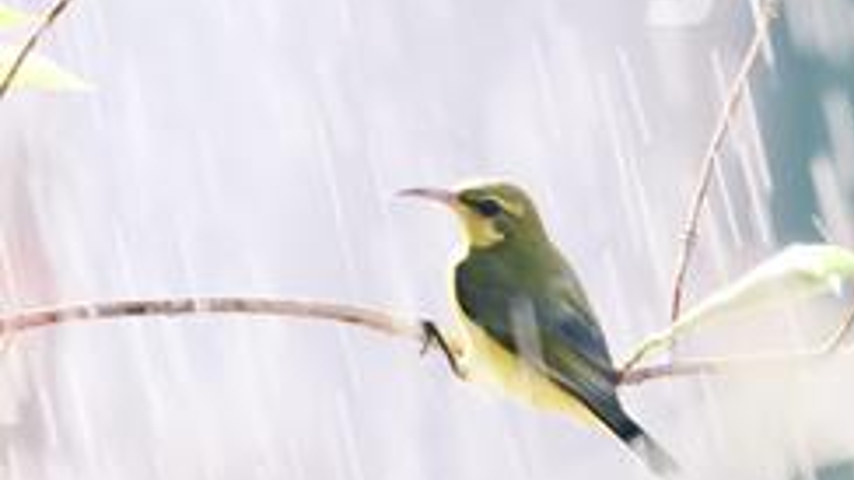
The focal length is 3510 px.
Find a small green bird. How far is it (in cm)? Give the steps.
Pixel: (533, 313)
Opposite edges: (453, 190), (656, 471)
Apparent size = sqrt((656 - 453)^2 + (471 - 190)^2) = 347 px
Physical size ≈ 10.0 cm
Distance = focal length * physical size / apparent size = 3510 * 10.0 / 347 = 101.2 cm
